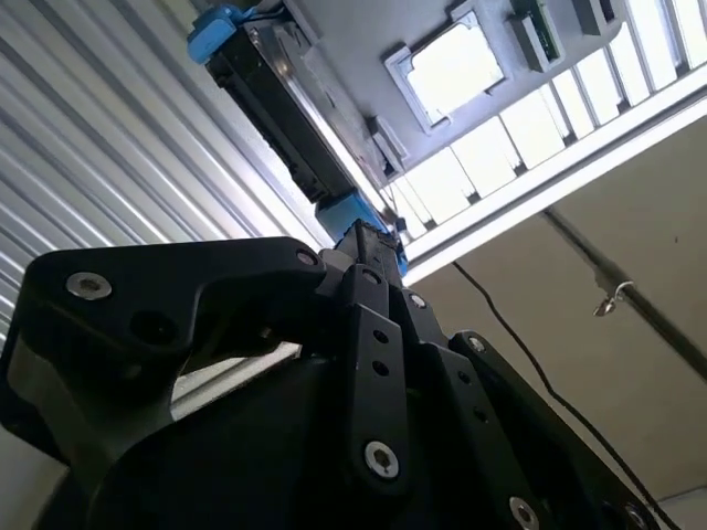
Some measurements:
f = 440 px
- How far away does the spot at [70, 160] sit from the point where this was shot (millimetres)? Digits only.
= 315
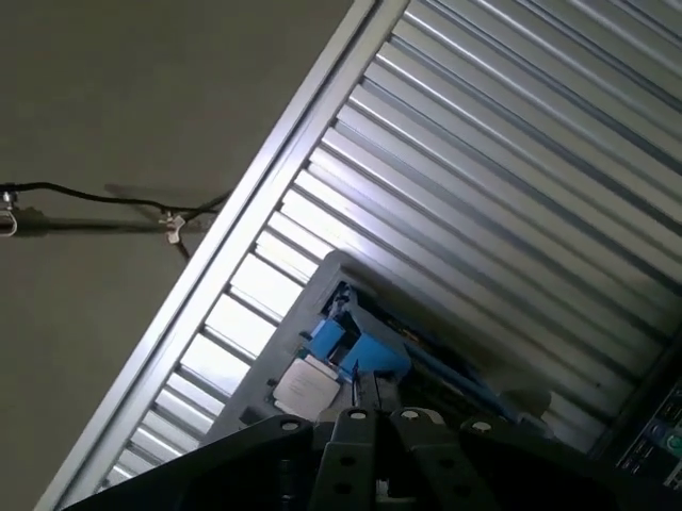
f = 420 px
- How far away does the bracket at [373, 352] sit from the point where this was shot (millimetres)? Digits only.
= 185
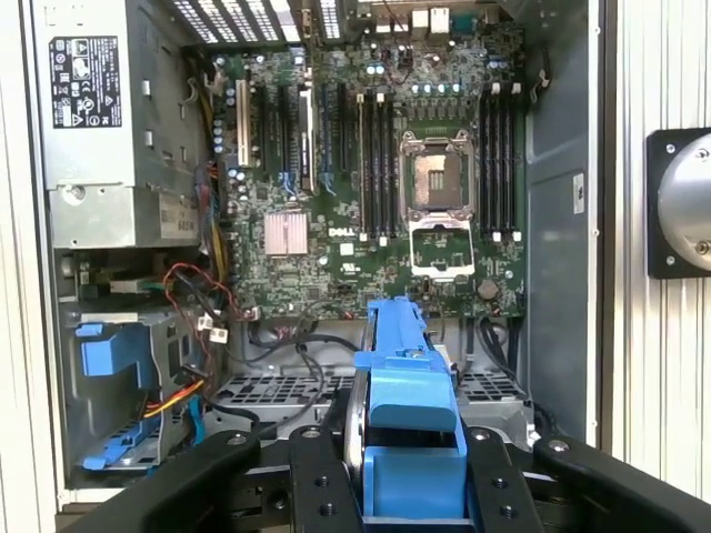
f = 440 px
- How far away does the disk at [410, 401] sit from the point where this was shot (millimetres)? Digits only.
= 102
